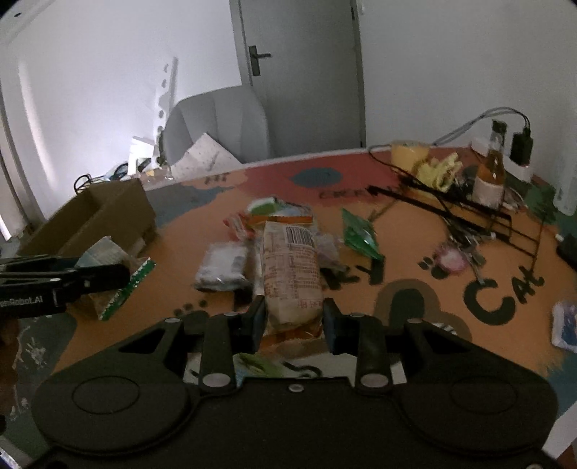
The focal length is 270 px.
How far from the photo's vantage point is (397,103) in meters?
1.279

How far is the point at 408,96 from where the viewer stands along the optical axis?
3.723 ft

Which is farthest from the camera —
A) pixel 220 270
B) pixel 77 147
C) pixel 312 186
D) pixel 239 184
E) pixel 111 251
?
pixel 77 147

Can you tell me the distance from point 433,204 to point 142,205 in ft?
1.489

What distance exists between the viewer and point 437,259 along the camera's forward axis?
0.943ft

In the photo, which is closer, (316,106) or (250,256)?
(250,256)

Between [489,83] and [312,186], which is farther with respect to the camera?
[489,83]

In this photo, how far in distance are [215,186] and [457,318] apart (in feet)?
1.585

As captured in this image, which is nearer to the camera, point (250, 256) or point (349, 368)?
point (349, 368)

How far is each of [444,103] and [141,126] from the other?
203.9cm

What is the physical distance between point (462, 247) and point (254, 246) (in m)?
0.260

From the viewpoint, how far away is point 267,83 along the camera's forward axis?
170.7cm

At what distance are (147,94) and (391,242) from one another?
6.872 ft

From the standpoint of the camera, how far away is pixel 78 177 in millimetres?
1891

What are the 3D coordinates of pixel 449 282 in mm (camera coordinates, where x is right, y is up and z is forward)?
(170, -49, 262)

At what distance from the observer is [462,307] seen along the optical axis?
0.759ft

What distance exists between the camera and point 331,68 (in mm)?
1668

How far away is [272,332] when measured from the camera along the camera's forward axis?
5.31 inches

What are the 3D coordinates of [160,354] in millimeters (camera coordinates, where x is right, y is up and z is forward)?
(-38, -33, 64)

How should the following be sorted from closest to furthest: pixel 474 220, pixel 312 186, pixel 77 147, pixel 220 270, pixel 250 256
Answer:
1. pixel 220 270
2. pixel 250 256
3. pixel 474 220
4. pixel 312 186
5. pixel 77 147

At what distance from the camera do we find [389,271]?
0.289 meters

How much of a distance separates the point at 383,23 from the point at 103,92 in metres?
2.076

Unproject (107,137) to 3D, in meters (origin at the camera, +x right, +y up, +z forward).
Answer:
(-1.584, 0.840, 1.734)
